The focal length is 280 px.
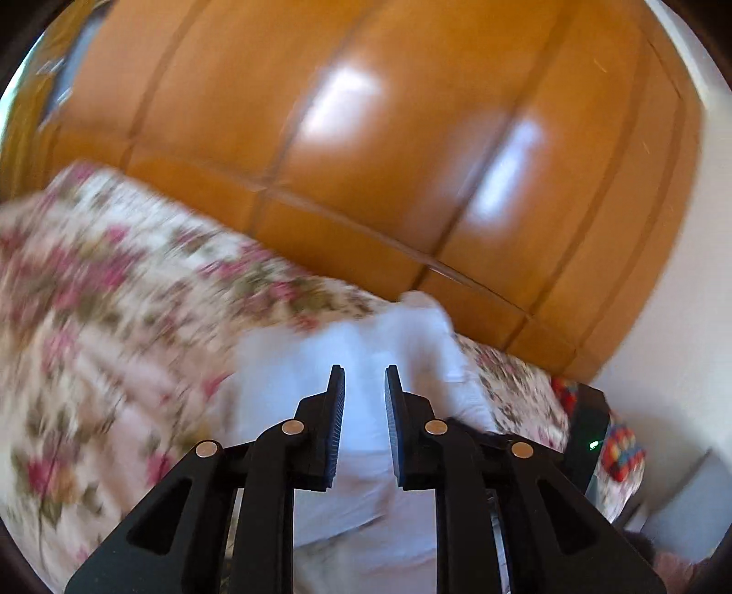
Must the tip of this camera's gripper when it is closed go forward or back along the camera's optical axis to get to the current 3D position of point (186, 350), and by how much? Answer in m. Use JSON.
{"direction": "forward", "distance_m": 0.145}

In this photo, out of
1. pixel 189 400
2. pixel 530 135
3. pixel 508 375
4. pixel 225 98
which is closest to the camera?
pixel 189 400

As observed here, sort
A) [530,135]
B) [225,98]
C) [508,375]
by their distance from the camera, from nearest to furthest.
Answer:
[225,98], [530,135], [508,375]

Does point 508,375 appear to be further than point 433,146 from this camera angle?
Yes

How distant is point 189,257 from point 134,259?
100 mm

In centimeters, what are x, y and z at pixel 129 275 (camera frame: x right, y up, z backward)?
(-34.0, 4.3, -30.1)

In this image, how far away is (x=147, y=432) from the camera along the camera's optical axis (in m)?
0.17

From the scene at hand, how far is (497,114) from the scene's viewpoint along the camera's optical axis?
1.553 feet

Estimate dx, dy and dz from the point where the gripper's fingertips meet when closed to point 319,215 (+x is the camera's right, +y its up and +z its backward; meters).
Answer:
(-0.097, 0.221, -0.433)

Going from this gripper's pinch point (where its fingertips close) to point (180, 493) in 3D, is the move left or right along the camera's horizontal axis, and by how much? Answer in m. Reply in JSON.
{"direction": "left", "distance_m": 0.043}

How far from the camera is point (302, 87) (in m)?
0.42

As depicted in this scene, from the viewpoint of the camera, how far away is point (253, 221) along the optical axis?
0.55 m

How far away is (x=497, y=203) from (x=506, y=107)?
0.791 ft

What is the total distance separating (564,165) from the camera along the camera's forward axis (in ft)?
1.75

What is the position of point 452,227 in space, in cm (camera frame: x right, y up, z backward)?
(19.6, 17.8, -60.7)

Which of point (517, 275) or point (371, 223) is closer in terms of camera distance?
point (371, 223)

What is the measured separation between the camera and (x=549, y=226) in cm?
62.3

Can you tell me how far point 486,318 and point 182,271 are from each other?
73.4 centimetres

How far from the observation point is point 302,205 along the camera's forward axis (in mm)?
548

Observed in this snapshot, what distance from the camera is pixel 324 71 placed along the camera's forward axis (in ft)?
1.35

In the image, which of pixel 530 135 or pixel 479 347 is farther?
pixel 479 347

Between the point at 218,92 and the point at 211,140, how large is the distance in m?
0.11

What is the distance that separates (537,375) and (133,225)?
1.10 meters

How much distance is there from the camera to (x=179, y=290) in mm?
343

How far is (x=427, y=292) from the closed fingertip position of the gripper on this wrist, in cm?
57.4

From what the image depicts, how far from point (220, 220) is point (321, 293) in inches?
11.08

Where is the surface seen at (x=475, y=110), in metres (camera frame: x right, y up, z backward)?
(0.236, 0.420, -0.470)
